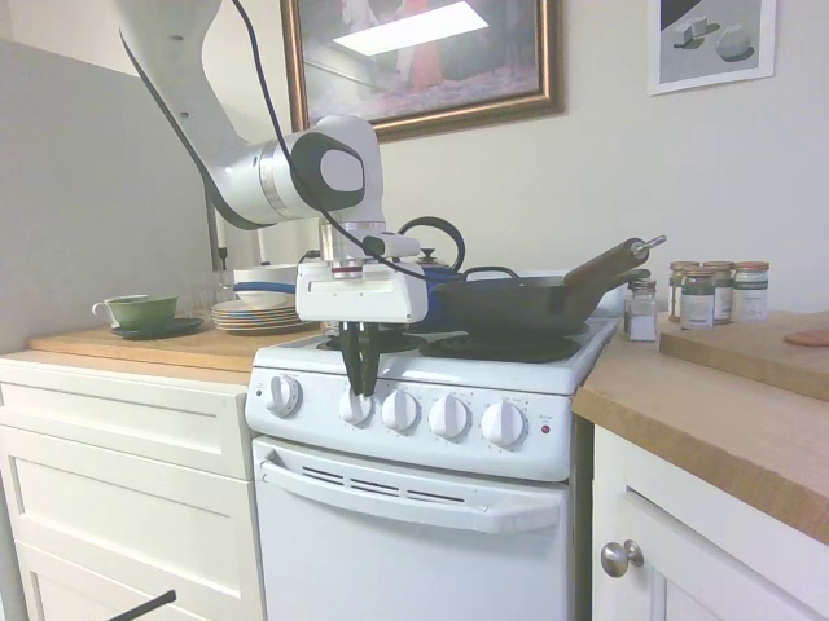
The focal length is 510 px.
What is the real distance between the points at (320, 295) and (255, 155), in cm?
19.9
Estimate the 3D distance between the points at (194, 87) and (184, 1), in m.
0.119
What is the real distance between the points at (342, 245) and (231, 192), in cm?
13.9
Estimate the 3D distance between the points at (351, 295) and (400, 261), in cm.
8.8
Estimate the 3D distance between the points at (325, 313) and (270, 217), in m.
0.152
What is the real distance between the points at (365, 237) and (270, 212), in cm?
11.2
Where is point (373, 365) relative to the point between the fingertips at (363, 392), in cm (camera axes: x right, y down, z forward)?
1.4, -3.7, -0.7
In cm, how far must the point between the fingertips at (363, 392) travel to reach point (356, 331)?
8.4
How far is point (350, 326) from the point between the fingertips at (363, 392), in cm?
9.0
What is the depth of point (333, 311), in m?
0.673
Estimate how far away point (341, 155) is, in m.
0.562
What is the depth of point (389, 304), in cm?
62.0
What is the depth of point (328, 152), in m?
0.547
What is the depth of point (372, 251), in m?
0.608
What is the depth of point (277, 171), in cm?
53.9
